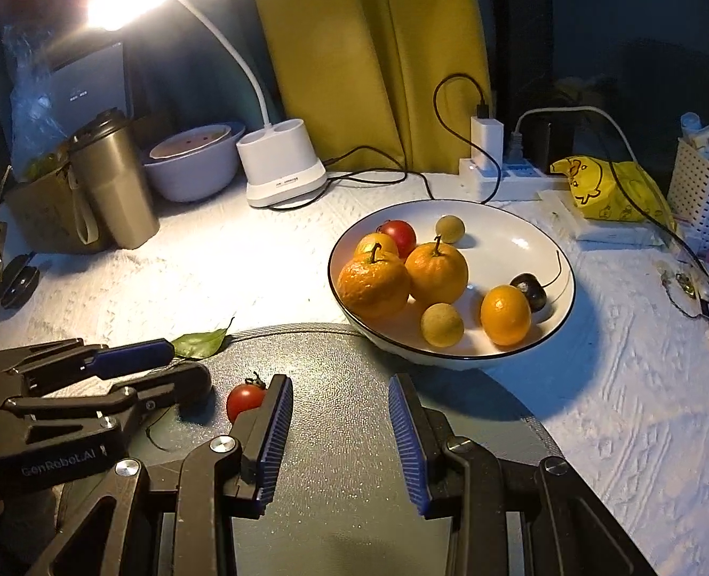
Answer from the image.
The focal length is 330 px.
Need the camera-distance difference: the spot at pixel (x=568, y=143) minus the spot at pixel (x=280, y=441). Measure in centimetres. Leave out the unit.

20

Let me know how far beyond the spot at pixel (x=371, y=231) the spot at pixel (x=194, y=231) sits along the viewing direction. Measure in centimetres. Leave out the unit.

8

Check: the spot at pixel (x=527, y=487) nearer than 3 cm to camera? Return a boolean.

False

